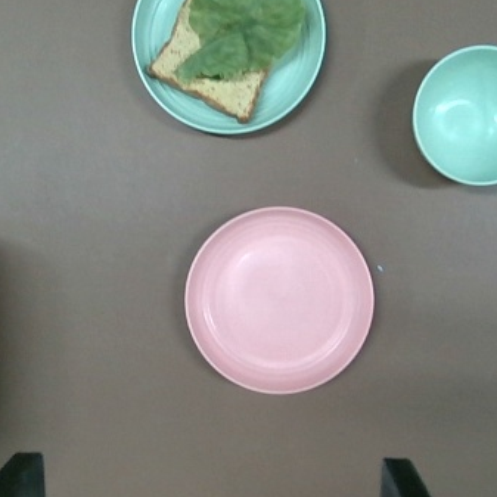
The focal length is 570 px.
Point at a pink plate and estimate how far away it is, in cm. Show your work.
Position in the image: (279, 285)
Opposite edges: (186, 300), (373, 300)
Size in pixels = 373 - 186 = 187 px
Physical size ≈ 20.1 cm
Distance = focal length * physical size / size in pixels = 570 * 20.1 / 187 = 61.3 cm
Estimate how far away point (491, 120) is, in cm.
59.9
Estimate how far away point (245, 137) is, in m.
0.616
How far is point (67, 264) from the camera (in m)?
0.630
